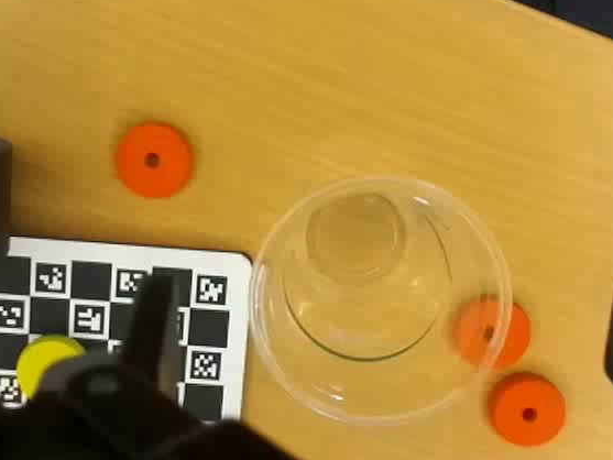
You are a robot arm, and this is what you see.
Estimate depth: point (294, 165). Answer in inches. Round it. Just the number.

16

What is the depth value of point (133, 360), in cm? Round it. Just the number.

12

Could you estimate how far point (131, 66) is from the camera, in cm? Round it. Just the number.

39

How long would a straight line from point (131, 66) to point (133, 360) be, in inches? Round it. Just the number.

11

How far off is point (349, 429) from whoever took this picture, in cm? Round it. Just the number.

43

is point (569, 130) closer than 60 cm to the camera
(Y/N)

Y.

